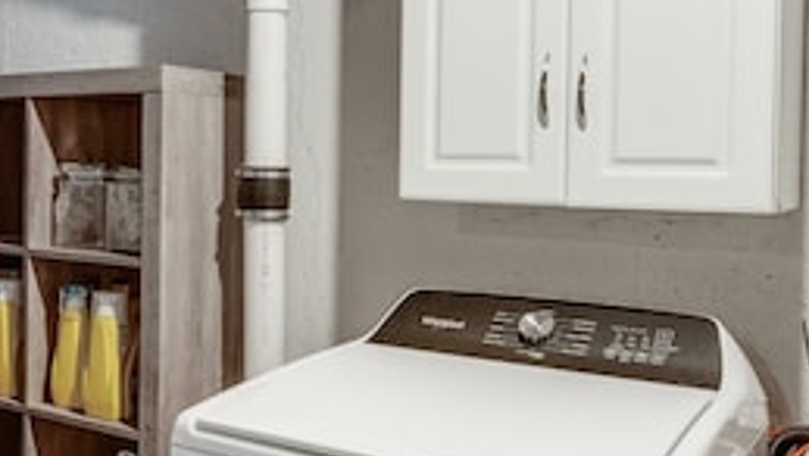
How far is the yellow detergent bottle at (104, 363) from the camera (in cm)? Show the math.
Endpoints: (107, 290), (103, 420)
True size ≈ 29.6 cm
Apparent size = sqrt((107 - 103)^2 + (420 - 290)^2) = 130 px
Focal length ≈ 1020 px
Depth = focal length * true size / apparent size = 1020 * 29.6 / 130 = 232.2 cm
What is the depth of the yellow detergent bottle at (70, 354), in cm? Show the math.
Endpoints: (73, 283), (63, 408)
True size ≈ 29.3 cm
Apparent size = sqrt((73 - 63)^2 + (408 - 283)^2) = 125 px
Depth = focal length * true size / apparent size = 1020 * 29.3 / 125 = 239.1 cm
